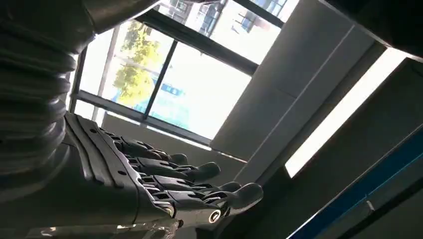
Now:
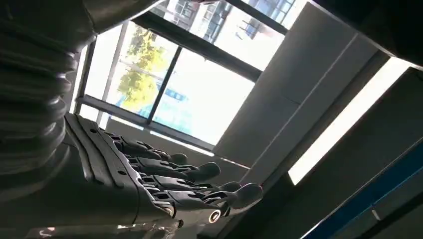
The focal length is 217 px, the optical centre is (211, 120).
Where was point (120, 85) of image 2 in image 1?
[115, 80]
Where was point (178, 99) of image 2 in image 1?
[175, 94]
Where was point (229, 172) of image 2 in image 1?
[227, 167]
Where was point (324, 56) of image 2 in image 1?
[321, 49]
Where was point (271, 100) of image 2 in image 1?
[267, 94]
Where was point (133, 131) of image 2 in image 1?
[129, 126]
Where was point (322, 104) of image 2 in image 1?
[319, 97]
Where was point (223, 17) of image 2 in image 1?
[219, 10]
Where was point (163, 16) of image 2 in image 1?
[158, 10]
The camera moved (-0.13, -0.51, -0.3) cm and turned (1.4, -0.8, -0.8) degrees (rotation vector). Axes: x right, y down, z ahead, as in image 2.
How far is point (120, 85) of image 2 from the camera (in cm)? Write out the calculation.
Match in image 1: (115, 80)
Lens distortion: small
Without the rotation = (115, 80) rotated by (-1.4, 0.8, 0.8) degrees = (120, 84)
Disparity in y = 84 - 85 = -1 px, too small to triangulate
Estimated depth ≈ 326.4 cm
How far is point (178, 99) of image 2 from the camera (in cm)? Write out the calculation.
Match in image 1: (175, 94)
Lens distortion: small
Without the rotation = (175, 94) rotated by (-1.4, 0.8, 0.8) degrees = (179, 99)
Disparity in x = 179 - 178 = 1 px, too small to triangulate
Estimated depth ≈ 341.5 cm
